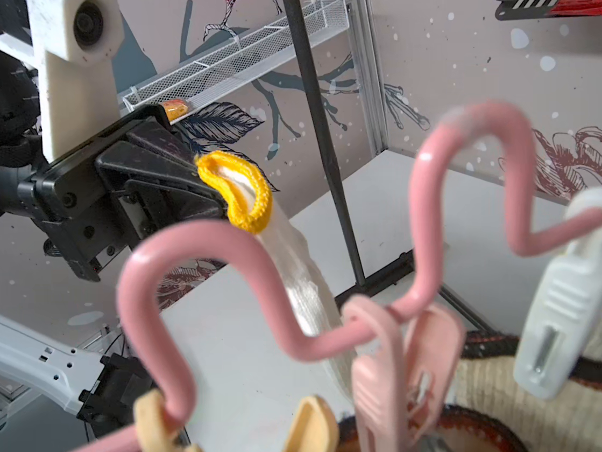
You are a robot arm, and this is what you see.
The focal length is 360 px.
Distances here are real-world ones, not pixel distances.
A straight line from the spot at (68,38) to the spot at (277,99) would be 70 centimeters long.
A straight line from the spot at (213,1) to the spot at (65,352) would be 61 centimeters long.
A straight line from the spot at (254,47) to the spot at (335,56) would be 24 centimeters long.
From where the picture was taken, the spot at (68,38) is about 16 centimeters away.
